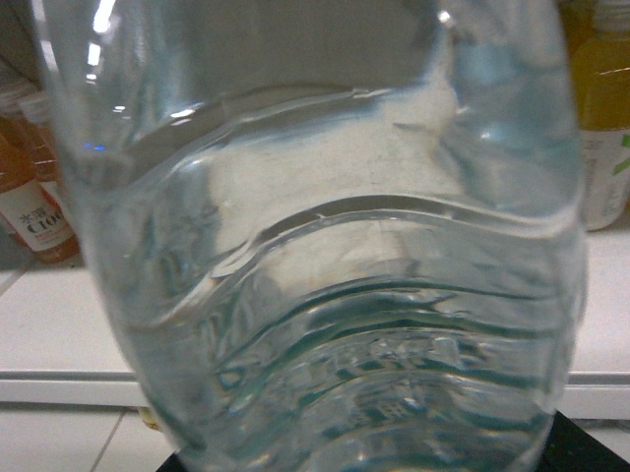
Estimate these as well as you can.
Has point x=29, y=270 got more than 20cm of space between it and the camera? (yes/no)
yes

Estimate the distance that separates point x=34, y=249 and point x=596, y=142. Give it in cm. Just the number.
55.7

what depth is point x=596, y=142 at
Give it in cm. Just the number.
26.2

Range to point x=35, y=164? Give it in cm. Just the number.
40.6

